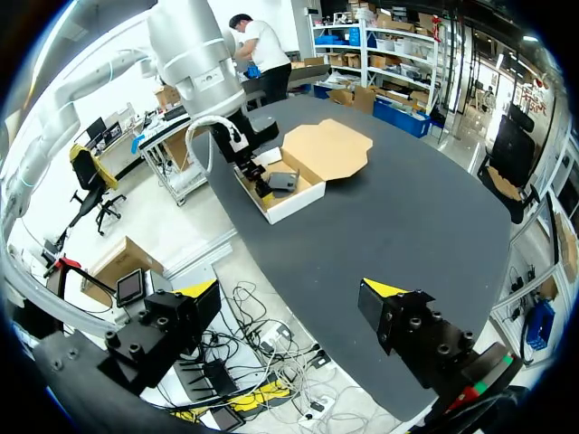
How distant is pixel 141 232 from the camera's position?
1.467 meters

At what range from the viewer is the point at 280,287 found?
0.313 metres

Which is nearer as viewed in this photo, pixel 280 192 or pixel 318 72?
pixel 280 192

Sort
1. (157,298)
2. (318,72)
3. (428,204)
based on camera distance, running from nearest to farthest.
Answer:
(157,298), (428,204), (318,72)

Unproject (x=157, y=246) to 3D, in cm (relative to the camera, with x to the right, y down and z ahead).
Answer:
(-115.3, 24.9, 133.9)

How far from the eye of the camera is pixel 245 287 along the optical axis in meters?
1.040

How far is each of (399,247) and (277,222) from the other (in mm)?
255

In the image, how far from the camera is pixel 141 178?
2.146 meters

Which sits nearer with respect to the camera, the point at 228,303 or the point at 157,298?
the point at 157,298

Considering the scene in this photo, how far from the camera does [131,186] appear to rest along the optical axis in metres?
2.069

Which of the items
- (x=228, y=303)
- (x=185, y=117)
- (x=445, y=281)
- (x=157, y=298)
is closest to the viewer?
(x=157, y=298)

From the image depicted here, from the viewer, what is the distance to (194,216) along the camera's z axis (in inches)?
58.56

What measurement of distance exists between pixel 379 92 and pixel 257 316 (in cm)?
316.1

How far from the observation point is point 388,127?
24.59 inches

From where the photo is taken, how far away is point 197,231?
4.537 ft

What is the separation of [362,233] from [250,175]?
0.244 m

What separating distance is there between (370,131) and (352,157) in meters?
0.282

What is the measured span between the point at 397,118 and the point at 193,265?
2.742 metres

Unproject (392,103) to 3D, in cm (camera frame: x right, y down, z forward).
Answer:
(138.9, -157.6, 202.4)

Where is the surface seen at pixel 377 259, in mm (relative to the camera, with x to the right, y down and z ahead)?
(157, 78, 318)

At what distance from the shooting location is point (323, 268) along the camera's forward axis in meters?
0.324

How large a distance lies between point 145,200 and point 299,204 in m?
2.251

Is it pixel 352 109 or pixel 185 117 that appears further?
pixel 185 117
